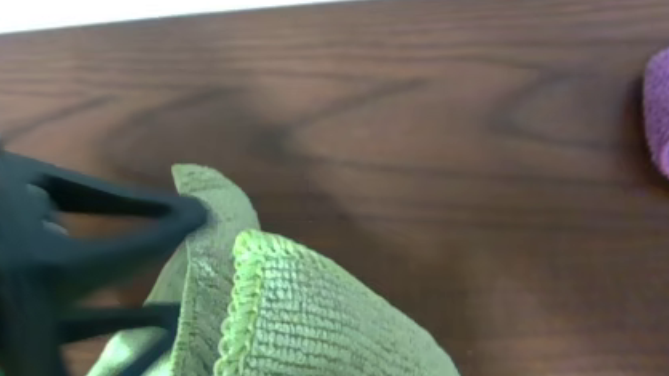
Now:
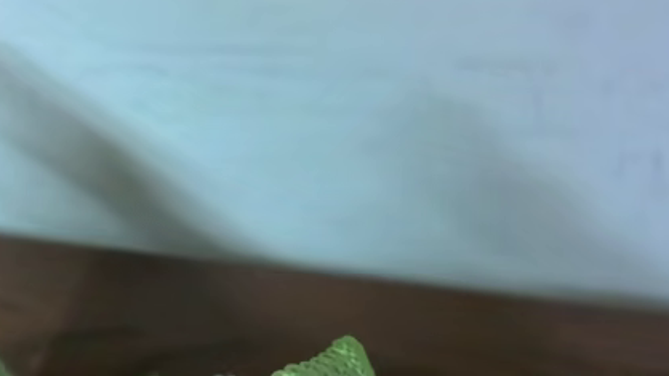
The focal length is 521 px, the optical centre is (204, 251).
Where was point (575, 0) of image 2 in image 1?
out of view
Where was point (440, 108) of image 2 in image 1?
out of view
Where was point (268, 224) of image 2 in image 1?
out of view
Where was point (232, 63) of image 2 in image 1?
out of view
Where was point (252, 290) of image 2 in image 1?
[220, 37]
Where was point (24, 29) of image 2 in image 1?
out of view
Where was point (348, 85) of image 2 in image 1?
out of view
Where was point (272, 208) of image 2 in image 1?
out of view
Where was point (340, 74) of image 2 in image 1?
out of view
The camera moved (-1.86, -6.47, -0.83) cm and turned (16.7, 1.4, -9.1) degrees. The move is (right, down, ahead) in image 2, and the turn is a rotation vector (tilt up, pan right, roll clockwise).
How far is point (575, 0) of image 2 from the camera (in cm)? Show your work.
Same point in image 1: out of view, so can't triangulate
Depth ≈ 23.8 cm
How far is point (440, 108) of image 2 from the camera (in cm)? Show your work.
Same point in image 1: out of view, so can't triangulate
Depth ≈ 29.6 cm
